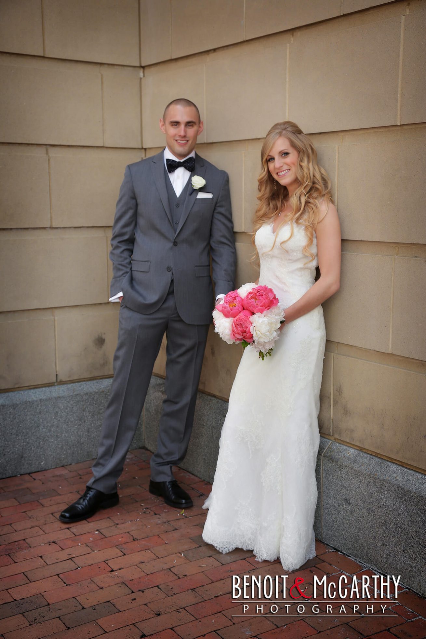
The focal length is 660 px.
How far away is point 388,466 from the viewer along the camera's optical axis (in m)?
3.47

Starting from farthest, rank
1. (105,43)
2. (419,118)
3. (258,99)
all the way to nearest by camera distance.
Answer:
(105,43), (258,99), (419,118)

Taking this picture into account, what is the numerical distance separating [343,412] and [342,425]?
0.08 meters

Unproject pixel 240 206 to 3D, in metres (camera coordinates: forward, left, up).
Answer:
(4.35, -0.18, 0.74)

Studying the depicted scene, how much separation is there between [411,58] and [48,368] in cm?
332

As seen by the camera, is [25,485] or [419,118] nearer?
[419,118]

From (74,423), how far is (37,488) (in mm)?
606

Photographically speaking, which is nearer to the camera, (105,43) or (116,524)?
(116,524)

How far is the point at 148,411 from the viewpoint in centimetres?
540

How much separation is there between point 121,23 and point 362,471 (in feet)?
12.2

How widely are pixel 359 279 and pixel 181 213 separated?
4.22 ft

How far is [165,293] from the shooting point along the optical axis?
4211 mm

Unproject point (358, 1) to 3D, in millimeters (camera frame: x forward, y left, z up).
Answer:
(3348, -732, 1601)

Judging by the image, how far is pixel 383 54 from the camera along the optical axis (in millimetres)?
3260

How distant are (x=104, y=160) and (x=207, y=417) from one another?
2.11 meters

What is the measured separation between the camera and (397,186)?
3262 millimetres

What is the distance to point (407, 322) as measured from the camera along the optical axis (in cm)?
329

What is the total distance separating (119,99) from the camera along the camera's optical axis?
5.11 metres

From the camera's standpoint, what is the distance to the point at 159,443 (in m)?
4.61

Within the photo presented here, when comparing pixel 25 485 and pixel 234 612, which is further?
pixel 25 485

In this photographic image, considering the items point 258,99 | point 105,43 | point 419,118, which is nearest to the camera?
point 419,118

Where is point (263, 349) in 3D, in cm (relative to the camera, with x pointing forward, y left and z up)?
(346, -26, -15)

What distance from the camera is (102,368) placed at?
17.4ft
